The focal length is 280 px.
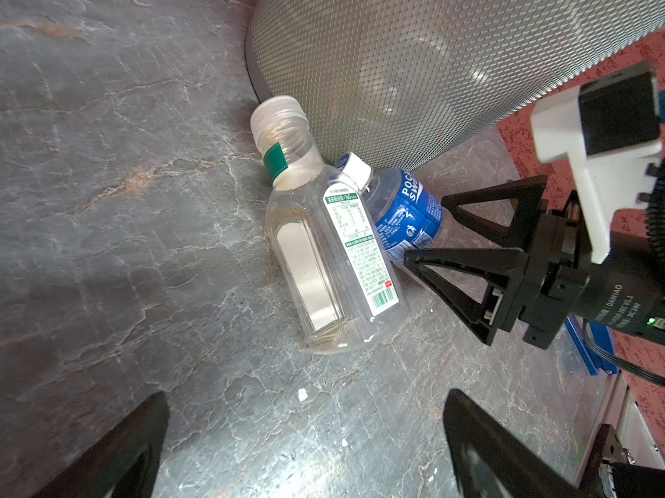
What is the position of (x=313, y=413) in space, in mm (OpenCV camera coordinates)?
(-13, 101, 184)

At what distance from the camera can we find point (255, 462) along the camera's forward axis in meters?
0.15

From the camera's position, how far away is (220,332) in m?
0.16

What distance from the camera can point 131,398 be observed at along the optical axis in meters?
0.13

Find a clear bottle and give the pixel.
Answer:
[320, 259]

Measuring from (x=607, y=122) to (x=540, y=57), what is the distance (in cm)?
5.0

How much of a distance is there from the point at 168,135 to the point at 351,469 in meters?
0.24

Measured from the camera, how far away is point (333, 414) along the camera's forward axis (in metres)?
0.19

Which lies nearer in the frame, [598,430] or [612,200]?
[612,200]

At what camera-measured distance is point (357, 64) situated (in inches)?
7.38

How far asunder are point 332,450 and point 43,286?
0.18 metres

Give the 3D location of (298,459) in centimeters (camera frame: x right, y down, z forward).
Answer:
(-2.1, 11.9, 16.8)

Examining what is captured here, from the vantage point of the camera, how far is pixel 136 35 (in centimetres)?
18.7

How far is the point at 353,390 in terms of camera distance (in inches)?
8.22

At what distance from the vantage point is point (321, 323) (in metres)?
0.17

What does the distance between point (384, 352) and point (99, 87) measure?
0.27 m

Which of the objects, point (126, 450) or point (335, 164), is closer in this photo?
point (126, 450)

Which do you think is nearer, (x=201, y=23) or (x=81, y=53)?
(x=81, y=53)
